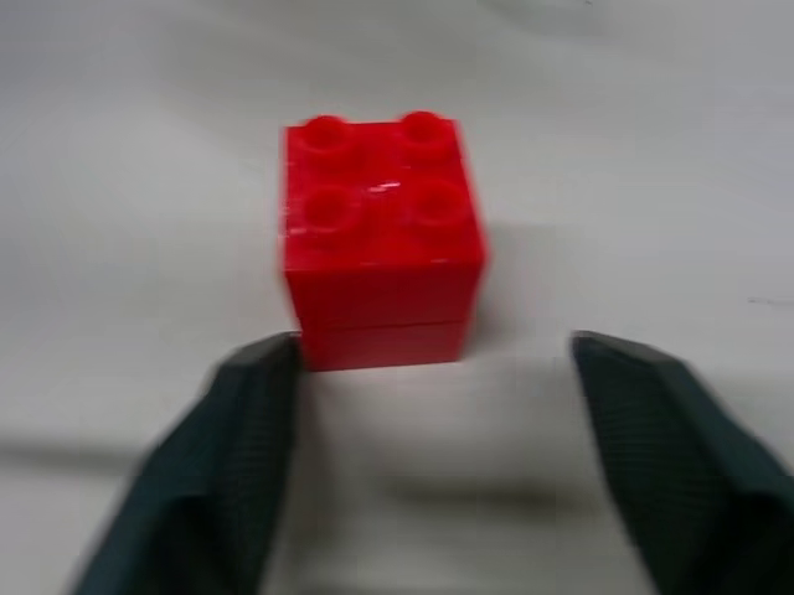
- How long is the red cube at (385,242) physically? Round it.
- approximately 2 in
